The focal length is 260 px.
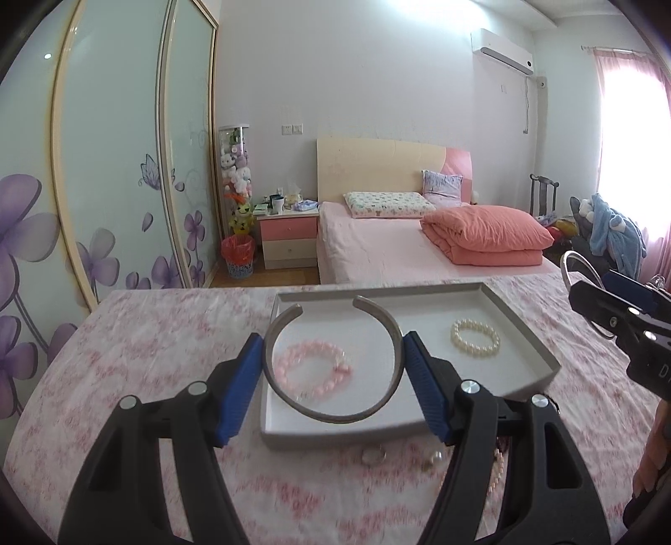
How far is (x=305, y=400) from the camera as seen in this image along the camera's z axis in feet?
0.75

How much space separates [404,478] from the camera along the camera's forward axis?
0.509ft

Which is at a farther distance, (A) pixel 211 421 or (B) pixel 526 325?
(B) pixel 526 325

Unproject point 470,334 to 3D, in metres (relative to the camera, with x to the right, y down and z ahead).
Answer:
(0.186, 0.083, 0.310)

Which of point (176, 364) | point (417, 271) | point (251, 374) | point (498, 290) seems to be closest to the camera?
point (251, 374)

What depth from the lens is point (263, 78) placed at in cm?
162.5

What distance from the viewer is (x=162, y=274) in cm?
118.5

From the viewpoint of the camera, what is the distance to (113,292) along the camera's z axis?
1.270ft

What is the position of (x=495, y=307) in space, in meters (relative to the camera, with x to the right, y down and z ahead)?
(0.245, 0.051, 0.337)

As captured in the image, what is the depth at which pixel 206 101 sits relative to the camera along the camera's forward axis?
153.7 cm

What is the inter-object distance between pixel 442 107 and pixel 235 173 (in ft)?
6.35

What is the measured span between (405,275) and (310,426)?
0.96 metres

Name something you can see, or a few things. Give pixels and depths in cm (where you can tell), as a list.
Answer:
- pink bead bracelet [313, 369]
- open silver cuff [334, 361]: 27.6 cm

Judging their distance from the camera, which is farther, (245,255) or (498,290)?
(245,255)

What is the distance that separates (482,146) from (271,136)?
2.06 m

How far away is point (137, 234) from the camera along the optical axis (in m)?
0.94

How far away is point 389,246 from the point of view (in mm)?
1369

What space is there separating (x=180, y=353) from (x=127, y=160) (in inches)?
42.71
